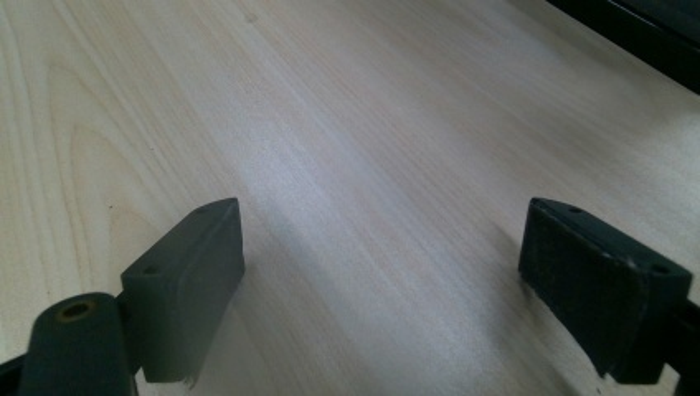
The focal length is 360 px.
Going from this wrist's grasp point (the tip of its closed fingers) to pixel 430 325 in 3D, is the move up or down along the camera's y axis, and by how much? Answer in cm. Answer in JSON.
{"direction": "down", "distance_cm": 2.5}

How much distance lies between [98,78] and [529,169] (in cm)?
16.6

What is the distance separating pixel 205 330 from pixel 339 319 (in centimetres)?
3.8

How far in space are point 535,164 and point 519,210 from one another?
0.77 inches

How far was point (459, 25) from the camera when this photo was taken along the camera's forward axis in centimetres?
15.4

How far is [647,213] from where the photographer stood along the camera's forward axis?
10.9cm

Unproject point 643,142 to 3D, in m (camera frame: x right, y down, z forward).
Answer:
(0.101, -0.019, 0.122)

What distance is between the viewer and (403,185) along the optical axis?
0.116 m

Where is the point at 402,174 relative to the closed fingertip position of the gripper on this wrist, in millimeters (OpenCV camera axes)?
(9, -16, 6)

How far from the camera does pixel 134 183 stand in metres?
0.118

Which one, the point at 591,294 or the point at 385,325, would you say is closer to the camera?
the point at 591,294

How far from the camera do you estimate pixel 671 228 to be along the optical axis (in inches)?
4.21

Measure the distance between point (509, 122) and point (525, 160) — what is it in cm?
1.7

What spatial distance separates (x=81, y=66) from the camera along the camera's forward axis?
145mm

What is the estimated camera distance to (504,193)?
0.372 feet

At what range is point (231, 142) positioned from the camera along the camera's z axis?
0.125 m

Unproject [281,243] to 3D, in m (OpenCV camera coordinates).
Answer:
(-0.020, 0.013, 0.107)

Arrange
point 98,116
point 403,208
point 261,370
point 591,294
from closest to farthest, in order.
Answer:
point 591,294
point 261,370
point 403,208
point 98,116

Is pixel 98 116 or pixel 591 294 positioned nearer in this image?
pixel 591 294

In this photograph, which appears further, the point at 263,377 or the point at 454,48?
the point at 454,48

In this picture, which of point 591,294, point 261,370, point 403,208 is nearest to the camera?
point 591,294

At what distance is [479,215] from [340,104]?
0.063 metres

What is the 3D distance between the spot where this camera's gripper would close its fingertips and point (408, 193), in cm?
1.4

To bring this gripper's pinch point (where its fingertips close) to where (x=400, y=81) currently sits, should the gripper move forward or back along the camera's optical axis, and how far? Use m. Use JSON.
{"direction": "forward", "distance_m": 0.026}

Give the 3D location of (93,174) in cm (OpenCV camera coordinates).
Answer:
(-8.6, -0.8, 12.0)

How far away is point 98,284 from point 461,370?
102mm

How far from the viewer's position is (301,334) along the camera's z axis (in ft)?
0.309
